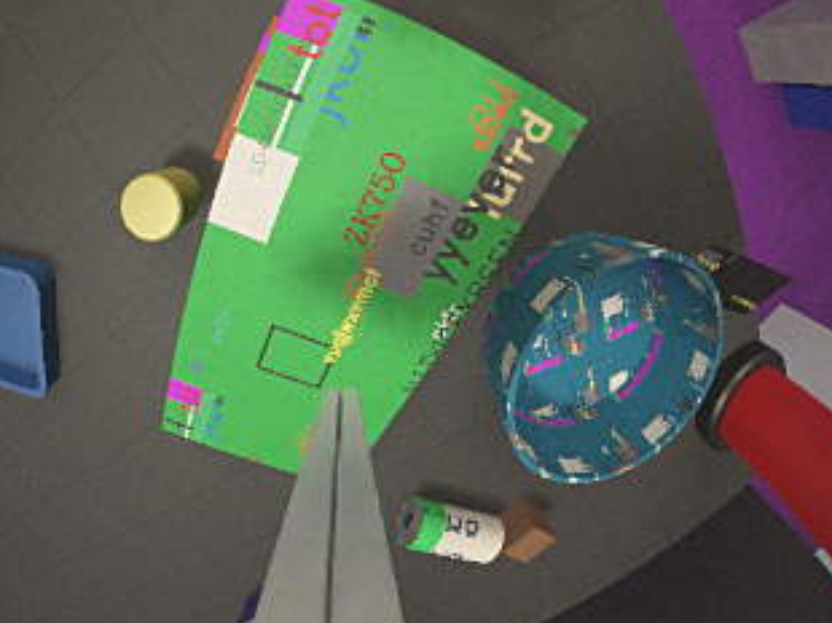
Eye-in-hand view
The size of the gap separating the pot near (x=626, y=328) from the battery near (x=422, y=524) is 0.069 m.
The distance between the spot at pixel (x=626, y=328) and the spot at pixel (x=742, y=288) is 0.072 m.
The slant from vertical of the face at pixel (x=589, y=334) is 90°.
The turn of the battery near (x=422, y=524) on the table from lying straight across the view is 30°.
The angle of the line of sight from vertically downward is 25°.
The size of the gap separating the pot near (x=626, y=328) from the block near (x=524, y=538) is 0.064 m.
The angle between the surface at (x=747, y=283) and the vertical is 0°.
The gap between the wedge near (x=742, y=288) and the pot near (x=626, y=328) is 0.005 m.
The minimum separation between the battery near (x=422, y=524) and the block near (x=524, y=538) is 0.006 m.
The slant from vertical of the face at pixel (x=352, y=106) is 77°.
